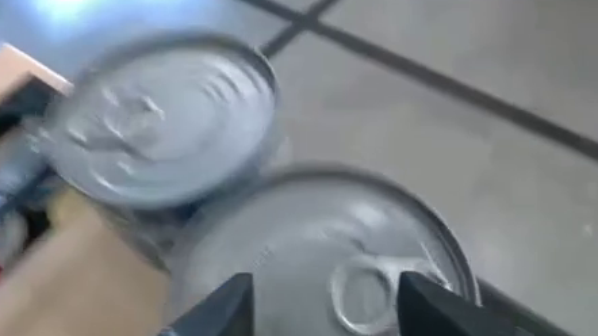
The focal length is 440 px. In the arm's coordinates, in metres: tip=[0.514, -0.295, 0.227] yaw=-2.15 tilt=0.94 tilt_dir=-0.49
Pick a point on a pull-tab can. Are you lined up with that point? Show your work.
Pull-tab can: pixel (336, 317)
Spot straight below the gripper: (338, 308)
Offset right in the image ≈ -0.001 m
Offset up in the image ≈ -0.003 m
Image right, in the arm's axes = (cos(yaw), sin(yaw)) = (cos(-2.15), sin(-2.15)) = (-0.547, -0.837)
Image up, in the arm's axes = (-sin(yaw), cos(yaw)) = (0.837, -0.547)
Move = offset right × image right + offset up × image up = -0.001 × (-0.547, -0.837) + (-0.003) × (0.837, -0.547) = (-0.002, 0.002) m
Goal = tip + move = (0.514, -0.295) + (-0.002, 0.002) = (0.512, -0.293) m
Length of the move = √((-0.002)² + 0.002²) = 0.003 m
Lined up (within 0.02 m)? 0.003 < 0.02, so yes
